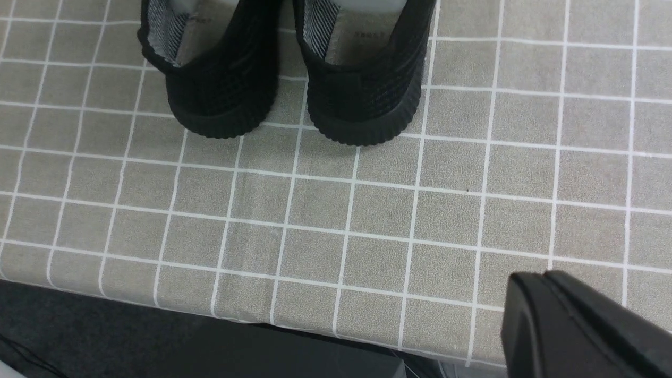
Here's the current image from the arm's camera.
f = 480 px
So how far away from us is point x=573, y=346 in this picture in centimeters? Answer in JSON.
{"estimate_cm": 8.3}
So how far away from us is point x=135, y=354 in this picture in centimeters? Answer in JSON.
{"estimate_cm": 109.4}
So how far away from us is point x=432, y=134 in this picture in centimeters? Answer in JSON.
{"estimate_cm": 36.3}
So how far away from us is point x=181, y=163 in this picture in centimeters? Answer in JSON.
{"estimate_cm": 39.7}
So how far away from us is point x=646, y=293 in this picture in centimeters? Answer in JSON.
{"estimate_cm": 31.6}
